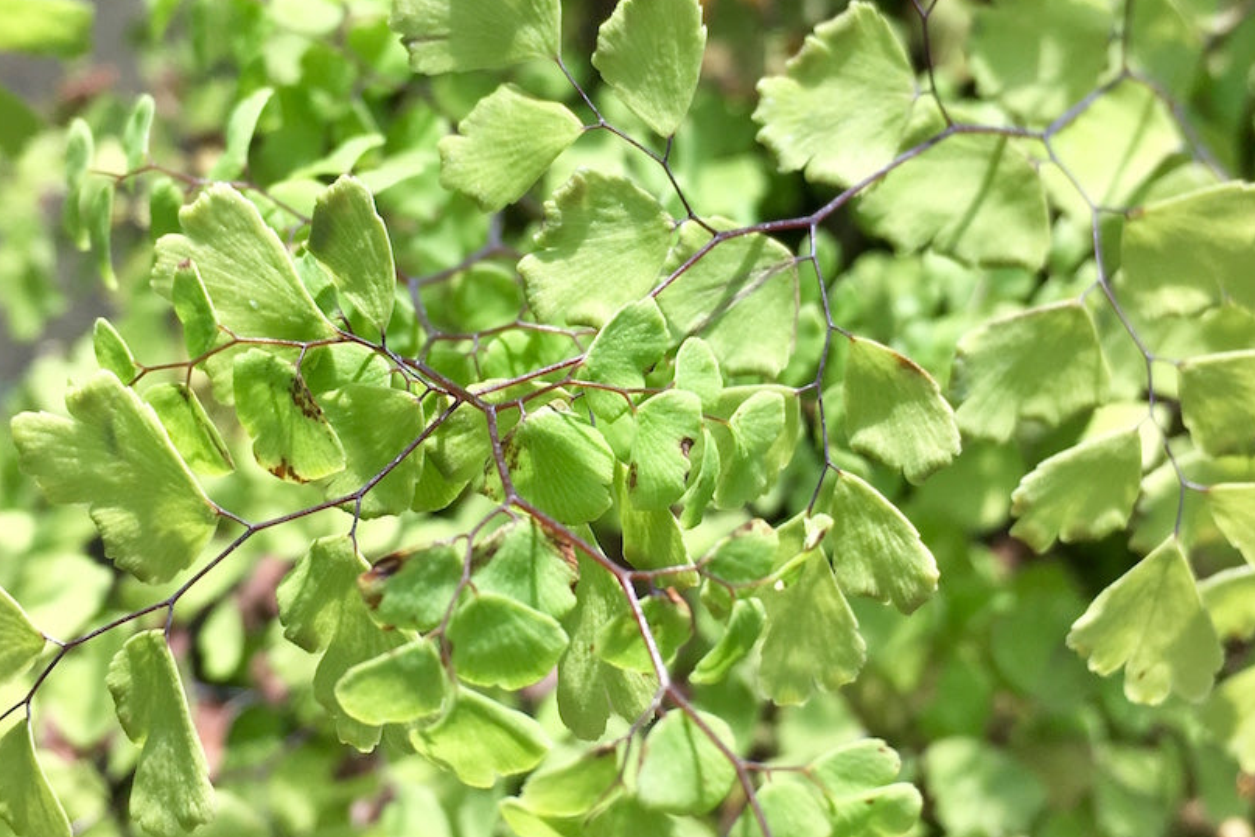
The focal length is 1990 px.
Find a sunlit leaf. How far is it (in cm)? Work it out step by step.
Location: (160, 739)
Edge pixels: (136, 633), (181, 831)
Span in pixels = √((181 − 136)² + (831 − 633)²) = 203 px
Real span ≈ 1.5 cm
Distance from the camera = focal length × real span ÷ span in pixels = 1990 × 1.5 ÷ 203 = 14.7 cm
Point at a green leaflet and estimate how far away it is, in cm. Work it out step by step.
Location: (333, 624)
Edge pixels: (318, 540), (356, 749)
Span in pixels = √((356 − 318)² + (749 − 540)²) = 212 px
Real span ≈ 1.5 cm
Distance from the camera = focal length × real span ÷ span in pixels = 1990 × 1.5 ÷ 212 = 14.1 cm
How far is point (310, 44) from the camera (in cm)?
18.6
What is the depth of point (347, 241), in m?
0.139
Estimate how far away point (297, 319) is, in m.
0.140
